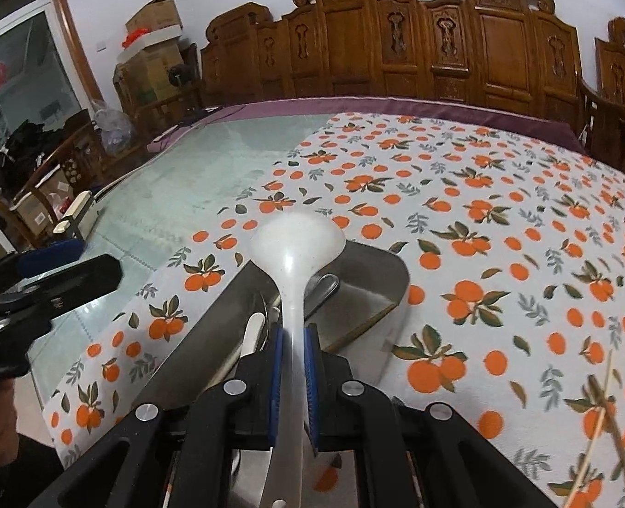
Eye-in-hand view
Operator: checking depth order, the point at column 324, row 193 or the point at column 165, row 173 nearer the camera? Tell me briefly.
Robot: The point at column 324, row 193 is closer to the camera.
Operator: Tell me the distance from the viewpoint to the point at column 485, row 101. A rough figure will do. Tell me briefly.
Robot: Close to 86 cm.
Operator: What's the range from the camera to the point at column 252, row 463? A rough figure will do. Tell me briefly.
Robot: Its depth is about 15 cm.
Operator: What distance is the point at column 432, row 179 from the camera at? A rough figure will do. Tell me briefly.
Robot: Somewhere near 36 cm.
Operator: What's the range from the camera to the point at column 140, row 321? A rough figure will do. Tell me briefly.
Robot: Looks like 27 cm.
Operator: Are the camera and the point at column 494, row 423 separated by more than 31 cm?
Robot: No
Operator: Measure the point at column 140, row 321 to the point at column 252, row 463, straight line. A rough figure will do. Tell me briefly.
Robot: I get 20 cm.
